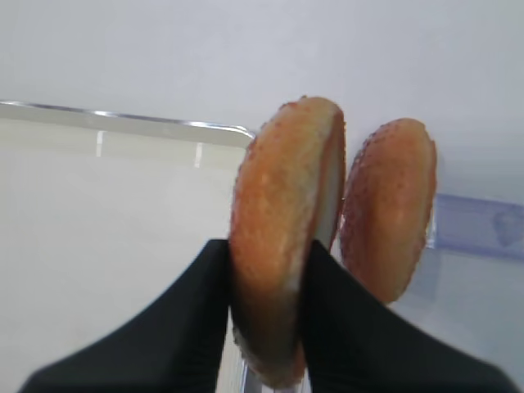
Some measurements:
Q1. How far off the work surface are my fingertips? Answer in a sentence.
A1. To bring its tips level with the work surface, the hand must descend 14.5 cm.

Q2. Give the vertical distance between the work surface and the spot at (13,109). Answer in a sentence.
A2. Relative to the work surface, the height of the spot at (13,109) is 1.6 cm.

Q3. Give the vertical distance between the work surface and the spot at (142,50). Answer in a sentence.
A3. The spot at (142,50) is 0.0 cm above the work surface.

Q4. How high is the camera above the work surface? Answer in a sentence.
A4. The camera is 26.5 cm above the work surface.

